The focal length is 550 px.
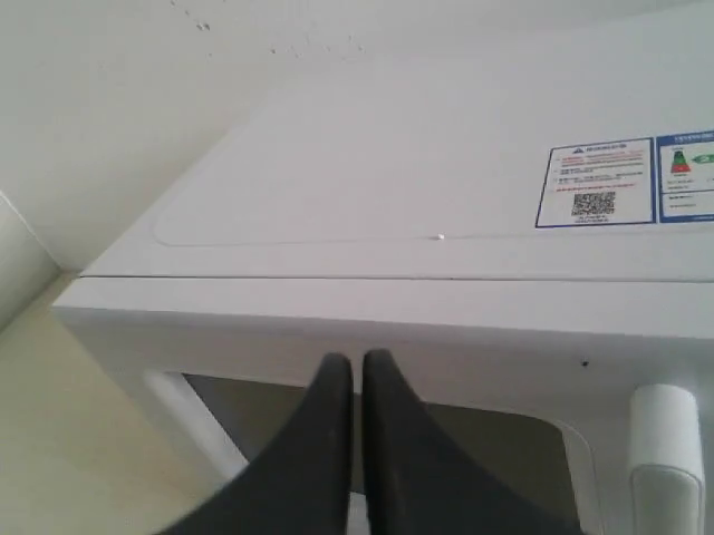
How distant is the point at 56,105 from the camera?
706 mm

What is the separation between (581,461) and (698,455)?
0.204 ft

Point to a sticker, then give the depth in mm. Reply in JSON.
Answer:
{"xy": [594, 182], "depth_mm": 249}

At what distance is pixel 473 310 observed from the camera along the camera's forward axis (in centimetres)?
21.3

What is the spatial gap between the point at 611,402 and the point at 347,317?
10.5 cm

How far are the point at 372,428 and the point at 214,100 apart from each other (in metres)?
0.584

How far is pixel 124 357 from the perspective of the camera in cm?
33.1

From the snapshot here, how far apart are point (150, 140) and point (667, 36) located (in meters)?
0.569

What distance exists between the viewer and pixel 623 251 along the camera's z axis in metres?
0.211

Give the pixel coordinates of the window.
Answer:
(491, 457)

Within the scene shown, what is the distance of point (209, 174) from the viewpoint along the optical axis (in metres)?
0.419

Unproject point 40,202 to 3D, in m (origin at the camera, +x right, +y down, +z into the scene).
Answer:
(-0.490, -0.065, 0.865)

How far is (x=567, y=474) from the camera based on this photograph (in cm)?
25.2

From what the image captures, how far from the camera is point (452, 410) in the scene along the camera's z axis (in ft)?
0.819

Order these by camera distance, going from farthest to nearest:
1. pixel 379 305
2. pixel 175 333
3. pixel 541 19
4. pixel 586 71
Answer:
pixel 541 19 > pixel 586 71 > pixel 175 333 > pixel 379 305

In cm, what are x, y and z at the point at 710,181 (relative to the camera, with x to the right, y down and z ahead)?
(14.3, -2.5, 22.4)

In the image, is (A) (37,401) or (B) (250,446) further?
(A) (37,401)

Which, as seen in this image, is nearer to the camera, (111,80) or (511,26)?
(511,26)

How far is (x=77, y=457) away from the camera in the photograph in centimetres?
60.3
